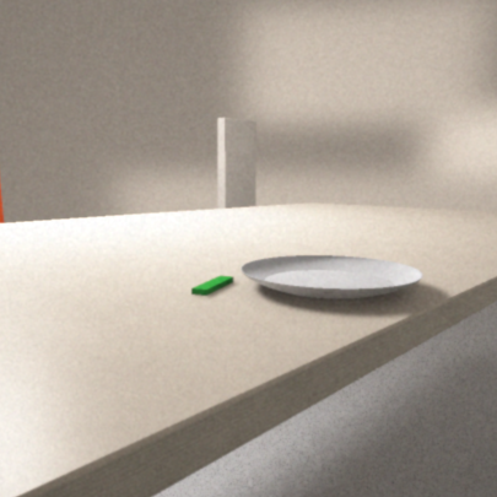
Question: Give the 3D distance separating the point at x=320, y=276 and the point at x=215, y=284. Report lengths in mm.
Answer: 118

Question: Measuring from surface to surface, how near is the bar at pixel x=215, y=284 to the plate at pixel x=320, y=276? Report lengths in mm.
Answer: 14

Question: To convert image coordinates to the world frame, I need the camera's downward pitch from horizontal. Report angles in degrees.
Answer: 8

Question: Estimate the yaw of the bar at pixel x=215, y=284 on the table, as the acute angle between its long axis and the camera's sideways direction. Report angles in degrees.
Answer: 69

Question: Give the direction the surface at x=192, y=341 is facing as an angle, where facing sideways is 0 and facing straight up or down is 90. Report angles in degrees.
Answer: 90

